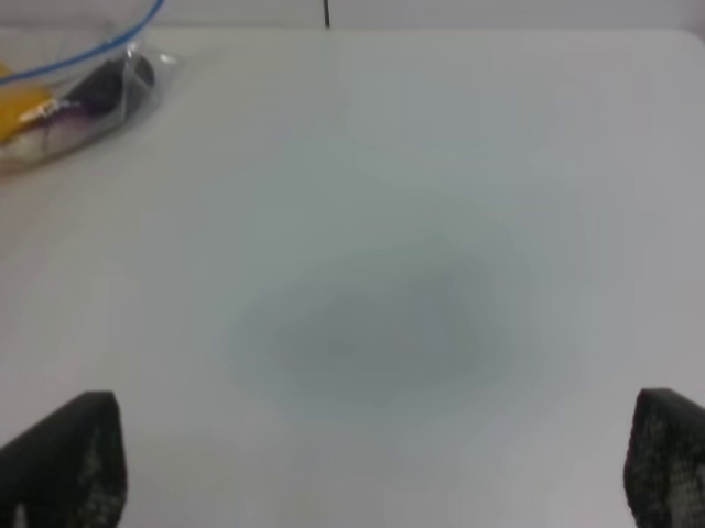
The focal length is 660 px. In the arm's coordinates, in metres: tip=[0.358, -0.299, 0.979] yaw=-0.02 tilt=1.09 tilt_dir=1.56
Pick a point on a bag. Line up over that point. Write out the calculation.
Bag: at (77, 83)
Going straight down, the gripper lands: below the image
Gap right in the image ≈ -0.200 m
Gap up in the image ≈ 0.357 m
Image right, in the arm's axes = (cos(yaw), sin(yaw)) = (cos(-0.02), sin(-0.02)) = (1.000, -0.020)
Image up, in the arm's axes = (-sin(yaw), cos(yaw)) = (0.020, 1.000)
Move = gap right · image right + gap up · image up = -0.200 · (1.000, -0.020) + 0.357 · (0.020, 1.000) = (-0.193, 0.361) m
Target = tip + move = (0.358, -0.299) + (-0.193, 0.361) = (0.165, 0.062) m
Length of the move = √((-0.193)² + 0.361²) = 0.409 m
Lined up before the move (within 0.02 m)? 0.409 ≥ 0.02, so no
